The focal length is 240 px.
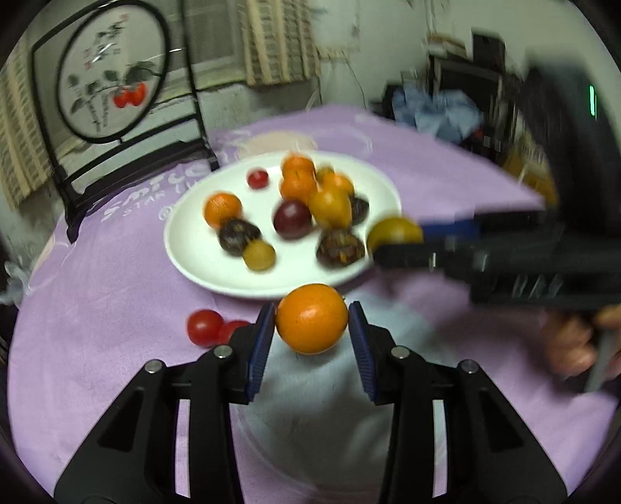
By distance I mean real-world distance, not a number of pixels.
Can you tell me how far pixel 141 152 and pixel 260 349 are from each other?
3.582 ft

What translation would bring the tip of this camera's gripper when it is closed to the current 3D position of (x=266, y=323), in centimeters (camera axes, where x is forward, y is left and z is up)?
(-2.9, 1.9, 0.1)

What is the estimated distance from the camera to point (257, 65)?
715mm

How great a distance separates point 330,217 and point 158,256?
20.0 centimetres

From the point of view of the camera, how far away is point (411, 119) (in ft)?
3.034

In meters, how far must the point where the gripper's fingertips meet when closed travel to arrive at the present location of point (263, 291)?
0.039

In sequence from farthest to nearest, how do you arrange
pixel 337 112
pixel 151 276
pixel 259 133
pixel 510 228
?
pixel 337 112, pixel 259 133, pixel 151 276, pixel 510 228

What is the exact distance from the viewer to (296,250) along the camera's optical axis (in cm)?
22.2

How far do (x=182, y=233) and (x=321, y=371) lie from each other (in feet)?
0.631

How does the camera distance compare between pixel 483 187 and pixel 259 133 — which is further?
pixel 259 133

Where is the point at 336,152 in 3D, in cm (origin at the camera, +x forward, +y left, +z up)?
(38.4, -4.4, 16.0)

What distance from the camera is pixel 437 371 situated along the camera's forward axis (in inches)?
2.74

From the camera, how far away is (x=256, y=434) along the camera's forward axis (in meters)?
0.113

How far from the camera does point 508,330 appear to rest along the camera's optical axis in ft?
0.465

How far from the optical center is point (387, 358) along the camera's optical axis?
76 mm

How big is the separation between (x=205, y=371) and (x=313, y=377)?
9.8cm

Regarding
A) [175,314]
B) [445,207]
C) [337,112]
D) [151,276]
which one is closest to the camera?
[175,314]

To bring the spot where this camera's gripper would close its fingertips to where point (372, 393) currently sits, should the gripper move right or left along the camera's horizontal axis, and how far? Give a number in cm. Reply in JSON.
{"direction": "right", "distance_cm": 2.1}

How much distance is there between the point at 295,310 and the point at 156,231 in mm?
254

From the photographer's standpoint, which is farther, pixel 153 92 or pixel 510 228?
pixel 153 92

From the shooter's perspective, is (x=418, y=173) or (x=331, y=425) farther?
(x=418, y=173)

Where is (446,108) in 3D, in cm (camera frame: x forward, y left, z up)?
(89.0, -66.8, 67.7)

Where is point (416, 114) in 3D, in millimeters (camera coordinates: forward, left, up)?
(902, -485, 607)

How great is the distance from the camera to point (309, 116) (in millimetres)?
552

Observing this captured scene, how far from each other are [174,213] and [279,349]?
0.617 feet

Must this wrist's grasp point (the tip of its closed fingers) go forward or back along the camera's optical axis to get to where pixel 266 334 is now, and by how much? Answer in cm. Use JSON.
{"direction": "back", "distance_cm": 3.1}

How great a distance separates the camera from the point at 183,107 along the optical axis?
0.785 metres
